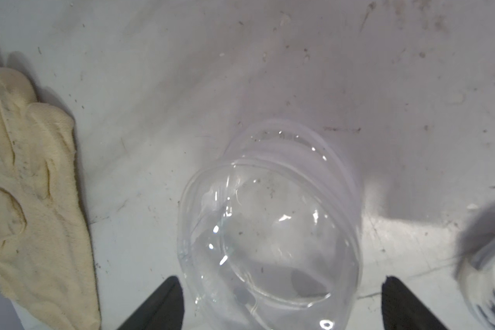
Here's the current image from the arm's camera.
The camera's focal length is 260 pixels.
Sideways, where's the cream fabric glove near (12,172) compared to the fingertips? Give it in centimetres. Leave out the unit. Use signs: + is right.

-20.4

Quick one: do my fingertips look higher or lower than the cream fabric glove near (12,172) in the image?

lower

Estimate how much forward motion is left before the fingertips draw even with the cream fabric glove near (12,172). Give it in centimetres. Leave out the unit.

10.4

